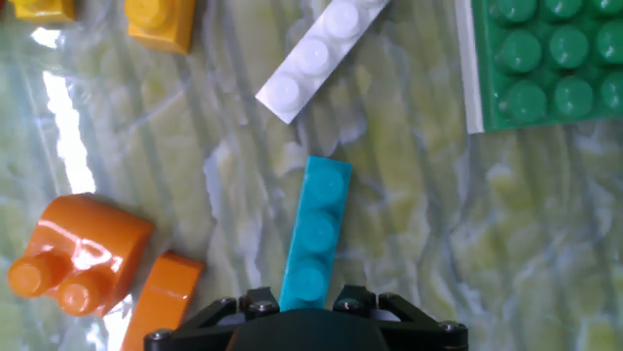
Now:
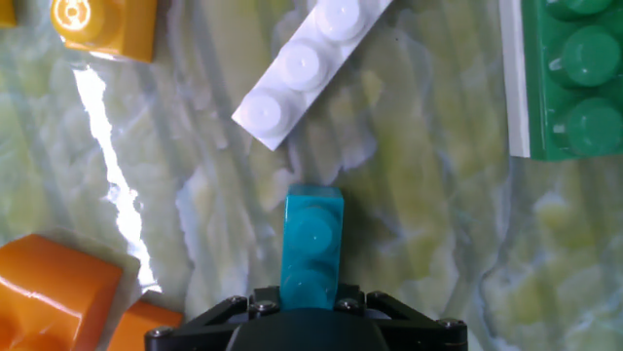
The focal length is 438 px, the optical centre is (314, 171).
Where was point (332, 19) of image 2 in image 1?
[337, 21]
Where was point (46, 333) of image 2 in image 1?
[94, 270]
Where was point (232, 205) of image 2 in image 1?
[249, 171]
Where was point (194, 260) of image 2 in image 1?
[216, 217]
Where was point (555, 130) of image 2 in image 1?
[500, 107]
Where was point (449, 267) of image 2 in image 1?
[423, 223]
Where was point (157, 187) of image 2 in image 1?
[187, 156]
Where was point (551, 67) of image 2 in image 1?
[495, 60]
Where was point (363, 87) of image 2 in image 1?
[356, 79]
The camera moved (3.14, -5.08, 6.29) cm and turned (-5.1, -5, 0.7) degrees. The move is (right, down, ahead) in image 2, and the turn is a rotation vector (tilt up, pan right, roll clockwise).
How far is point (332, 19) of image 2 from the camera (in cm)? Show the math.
Match in image 1: (337, 21)
Lens distortion: small
With the camera's turn undone = (337, 21) rotated by (5.1, 5, -0.7) degrees = (375, -26)
Parallax in y = -26 - 19 = -45 px
Pixels from centre = -26 - 171 = -197 px
Depth = (focal length * move down - pixels from centre * move ahead) / parallax = (438 * (-5.08) - (-197) * 6.29) / (-45) = (-2225.04 - (-1239.13)) / (-45) = -985.91 / (-45) = 21.9 cm
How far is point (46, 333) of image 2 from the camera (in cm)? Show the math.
Match in image 1: (94, 270)
Lens distortion: small
With the camera's turn undone = (94, 270) rotated by (5.1, 5, -0.7) degrees = (144, 229)
Parallax in y = 229 - 333 = -104 px
Pixels from centre = 229 - 171 = 58 px
Depth = (focal length * move down - pixels from centre * move ahead) / parallax = (438 * (-5.08) - 58 * 6.29) / (-104) = (-2225.04 - 364.82) / (-104) = -2589.86 / (-104) = 24.9 cm
